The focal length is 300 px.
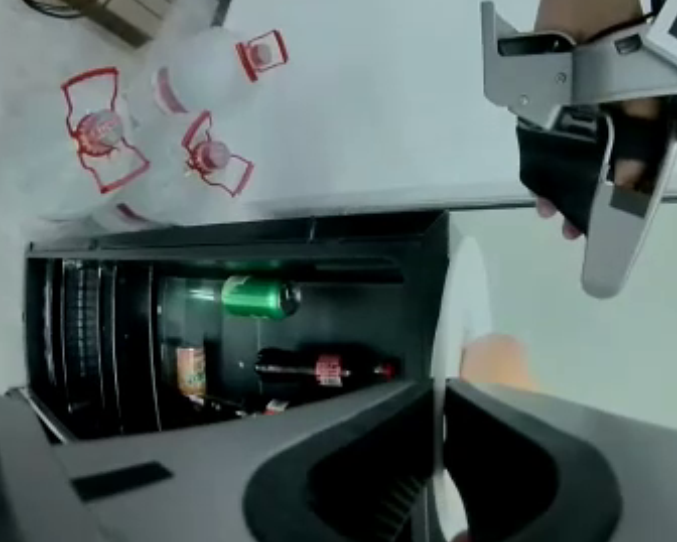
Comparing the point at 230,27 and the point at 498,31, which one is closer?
the point at 498,31

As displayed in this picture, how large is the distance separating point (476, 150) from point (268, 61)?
0.68 m

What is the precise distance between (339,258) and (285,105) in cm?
83.7

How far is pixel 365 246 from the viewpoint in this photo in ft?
0.80

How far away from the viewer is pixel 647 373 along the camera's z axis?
569 mm

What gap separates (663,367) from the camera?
0.54 metres

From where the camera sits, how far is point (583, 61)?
0.09 metres

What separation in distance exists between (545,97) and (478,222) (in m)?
0.73

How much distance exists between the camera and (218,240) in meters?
0.33

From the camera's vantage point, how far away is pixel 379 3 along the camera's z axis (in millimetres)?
766

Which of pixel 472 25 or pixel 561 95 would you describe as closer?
pixel 561 95

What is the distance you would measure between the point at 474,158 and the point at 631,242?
0.61 meters

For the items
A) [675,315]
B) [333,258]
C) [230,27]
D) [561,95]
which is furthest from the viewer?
[230,27]

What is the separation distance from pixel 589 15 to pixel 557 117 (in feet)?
0.20

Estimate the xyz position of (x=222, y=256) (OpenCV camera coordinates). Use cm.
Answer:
(-12.2, -1.3, 33.0)

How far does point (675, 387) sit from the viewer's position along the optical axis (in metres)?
0.52

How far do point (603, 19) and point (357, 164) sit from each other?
2.399ft

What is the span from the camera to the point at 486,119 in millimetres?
622

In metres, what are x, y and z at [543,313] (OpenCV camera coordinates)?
(0.548, 0.136, 0.712)

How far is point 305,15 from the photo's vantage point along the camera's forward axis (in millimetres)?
895

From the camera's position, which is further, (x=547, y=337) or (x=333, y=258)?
(x=547, y=337)

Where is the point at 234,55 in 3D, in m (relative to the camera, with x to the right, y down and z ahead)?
(-0.328, -0.576, 0.752)

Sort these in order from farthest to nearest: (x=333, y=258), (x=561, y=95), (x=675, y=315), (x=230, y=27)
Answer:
(x=230, y=27) → (x=675, y=315) → (x=333, y=258) → (x=561, y=95)
